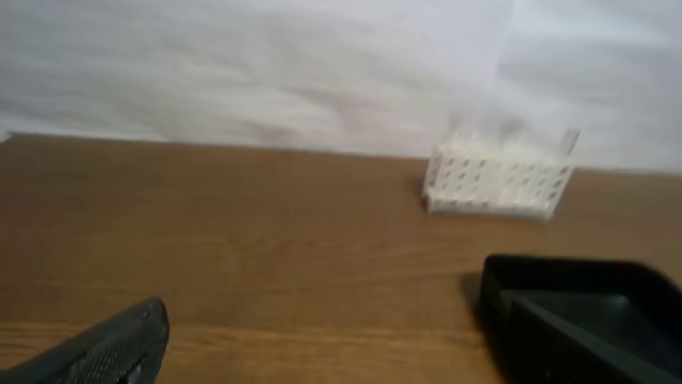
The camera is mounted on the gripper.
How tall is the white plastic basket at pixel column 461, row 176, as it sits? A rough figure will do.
The white plastic basket at pixel column 461, row 176 rises 4 inches from the tabletop.

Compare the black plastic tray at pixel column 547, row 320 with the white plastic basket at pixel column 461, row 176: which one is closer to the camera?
In this photo, of the black plastic tray at pixel column 547, row 320 and the white plastic basket at pixel column 461, row 176, the one closer to the camera is the black plastic tray.

